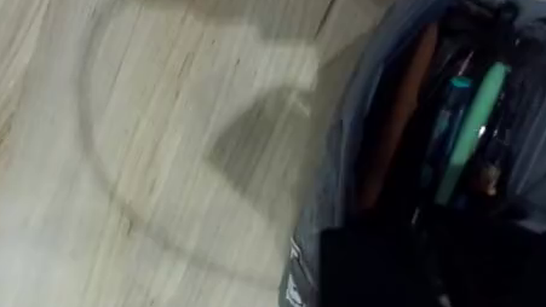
The distance from the orange pen at pixel 397,111 to the point at 28,185 is two hundred seventeen millimetres.
The range from the camera to the point at 332,58 is two hundred forty-nine millimetres.
Measured from the camera, the orange pen at pixel 397,111 is two hundred sixteen millimetres away.
Along the camera's viewing axis, the point at 333,113 is two hundred fifty-four millimetres out.
The actual distance between the point at 332,58 and the point at 211,90 is close to seventy-one millimetres.
The depth gap between the point at 480,103 and the farther point at 211,90 is forty-eight millimetres.
